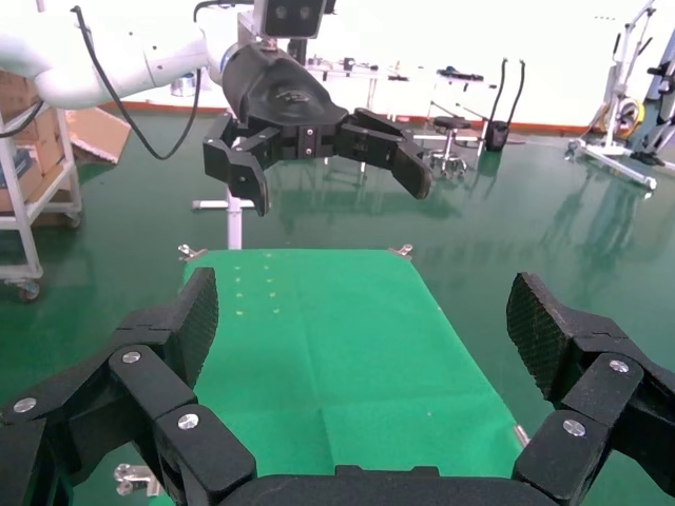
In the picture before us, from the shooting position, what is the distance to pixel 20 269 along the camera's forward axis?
5.729 feet

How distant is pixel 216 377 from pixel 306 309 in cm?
25.5

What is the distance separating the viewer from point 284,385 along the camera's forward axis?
79.5cm

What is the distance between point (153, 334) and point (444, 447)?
689 millimetres

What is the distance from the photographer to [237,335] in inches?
35.71

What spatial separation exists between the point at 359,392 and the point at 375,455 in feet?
0.412

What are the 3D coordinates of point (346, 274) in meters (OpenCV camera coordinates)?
(0.021, 0.052, 1.111)

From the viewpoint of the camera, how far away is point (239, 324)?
3.077 feet

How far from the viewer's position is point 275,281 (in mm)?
1075

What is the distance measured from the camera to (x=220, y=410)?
0.742 metres

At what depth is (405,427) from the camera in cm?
73.3

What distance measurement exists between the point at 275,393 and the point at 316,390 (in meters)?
0.070

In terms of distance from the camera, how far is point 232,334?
0.906 metres

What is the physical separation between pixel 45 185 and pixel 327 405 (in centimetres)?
173.4

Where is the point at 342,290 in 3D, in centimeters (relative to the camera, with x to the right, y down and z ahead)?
(1.1, 8.6, 105.7)

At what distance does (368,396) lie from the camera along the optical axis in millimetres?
784

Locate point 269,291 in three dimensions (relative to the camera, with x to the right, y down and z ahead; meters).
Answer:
(-0.154, 0.087, 1.040)

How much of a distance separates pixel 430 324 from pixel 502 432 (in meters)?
0.278
